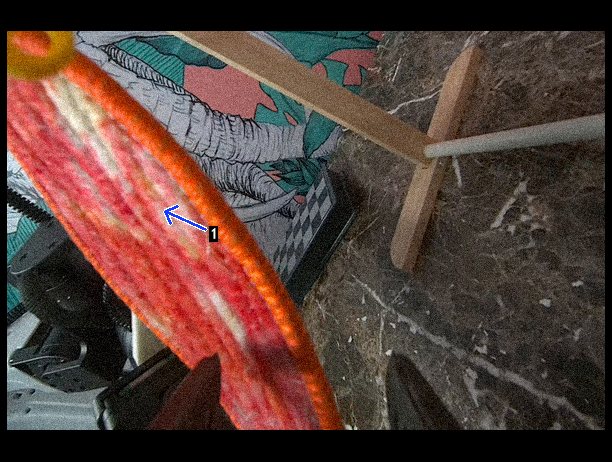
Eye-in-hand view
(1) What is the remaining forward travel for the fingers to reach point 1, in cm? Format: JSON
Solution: {"estimate_cm": 1.7}
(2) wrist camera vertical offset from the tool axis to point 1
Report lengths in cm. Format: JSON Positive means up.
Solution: {"up_cm": 4.1}
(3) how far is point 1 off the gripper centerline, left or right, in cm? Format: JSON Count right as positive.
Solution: {"right_cm": -4.0}
